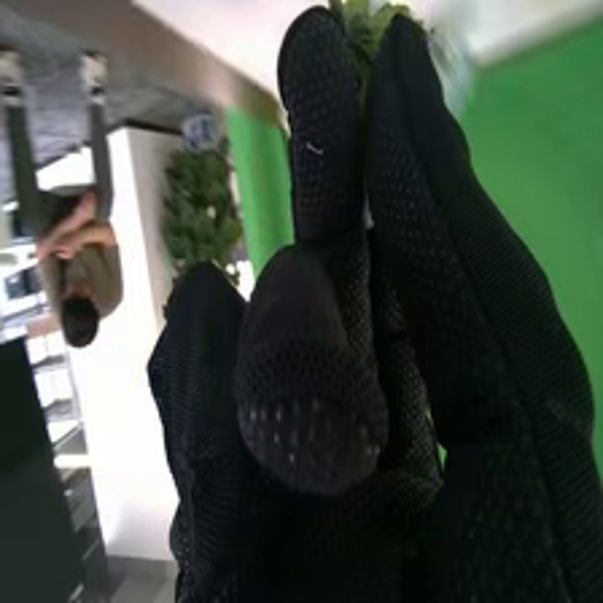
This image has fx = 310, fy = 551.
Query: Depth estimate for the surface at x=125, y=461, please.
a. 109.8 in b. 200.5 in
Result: a
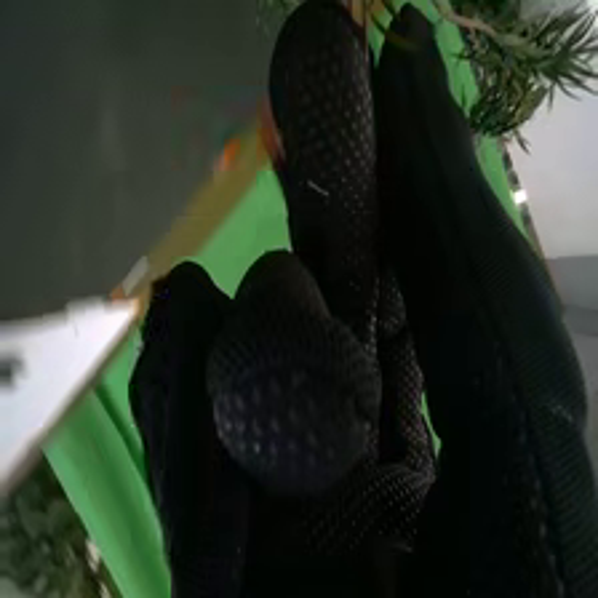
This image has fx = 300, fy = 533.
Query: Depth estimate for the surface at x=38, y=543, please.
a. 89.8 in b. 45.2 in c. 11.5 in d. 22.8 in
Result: a
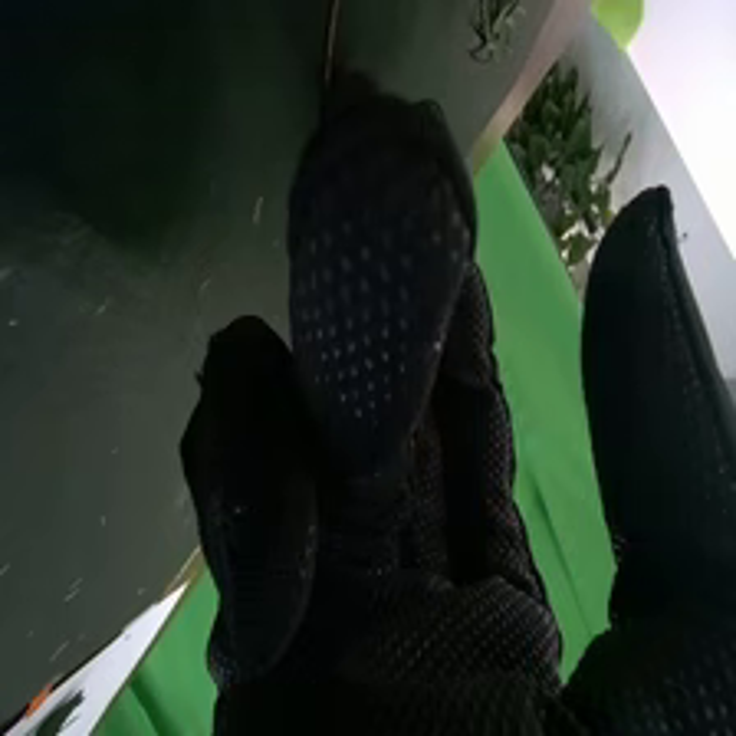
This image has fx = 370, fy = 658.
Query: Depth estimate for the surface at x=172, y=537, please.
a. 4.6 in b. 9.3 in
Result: b
